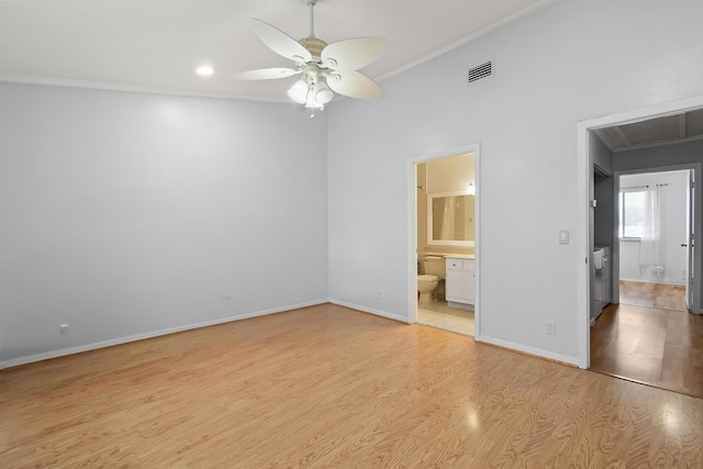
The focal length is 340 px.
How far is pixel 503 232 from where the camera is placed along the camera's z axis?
3.39 meters

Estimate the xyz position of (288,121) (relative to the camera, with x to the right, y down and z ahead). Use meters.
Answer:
(-0.93, -1.67, 5.05)

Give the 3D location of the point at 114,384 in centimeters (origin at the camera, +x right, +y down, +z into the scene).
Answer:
(-195, 124, 283)

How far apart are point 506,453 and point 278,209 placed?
3.98m

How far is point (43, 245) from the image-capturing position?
3.45 meters

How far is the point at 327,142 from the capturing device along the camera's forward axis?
17.9ft

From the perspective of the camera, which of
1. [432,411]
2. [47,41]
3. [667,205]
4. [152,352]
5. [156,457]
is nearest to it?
[156,457]

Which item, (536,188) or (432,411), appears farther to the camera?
(536,188)

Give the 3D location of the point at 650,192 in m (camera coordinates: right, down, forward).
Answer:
(6.25, -0.87, 7.15)

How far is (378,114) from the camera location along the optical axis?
462 centimetres

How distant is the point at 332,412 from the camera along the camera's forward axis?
2338 millimetres

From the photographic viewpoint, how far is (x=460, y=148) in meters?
3.70

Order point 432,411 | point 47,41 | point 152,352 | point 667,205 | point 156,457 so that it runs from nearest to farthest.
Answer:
point 156,457
point 432,411
point 47,41
point 152,352
point 667,205

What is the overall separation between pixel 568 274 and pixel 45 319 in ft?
16.5

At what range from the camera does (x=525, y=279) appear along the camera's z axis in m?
3.25

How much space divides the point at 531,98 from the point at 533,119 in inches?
7.6

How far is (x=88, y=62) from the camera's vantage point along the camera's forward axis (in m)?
3.30

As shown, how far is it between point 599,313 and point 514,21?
3911mm

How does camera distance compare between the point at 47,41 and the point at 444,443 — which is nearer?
the point at 444,443

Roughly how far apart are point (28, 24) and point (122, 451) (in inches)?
128

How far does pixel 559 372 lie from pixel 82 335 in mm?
4653

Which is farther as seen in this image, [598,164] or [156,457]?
[598,164]

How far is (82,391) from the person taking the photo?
272cm
